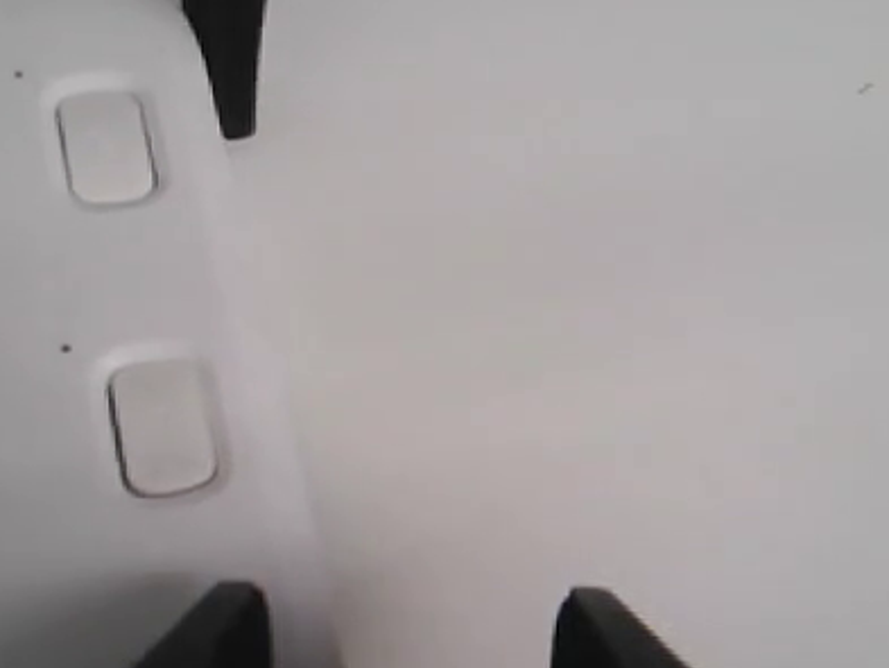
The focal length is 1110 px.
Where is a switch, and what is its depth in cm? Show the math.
Pixel: (105, 123)
Opposite edges: (64, 156), (148, 141)
Size in the image = sqrt((148 - 64)**2 + (156 - 141)**2) = 85 px
True size ~ 1.2 cm
Distance = focal length * true size / size in the image = 1110 * 1.2 / 85 = 15.7 cm
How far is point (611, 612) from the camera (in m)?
0.12
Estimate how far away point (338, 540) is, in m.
0.17
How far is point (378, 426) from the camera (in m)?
0.18
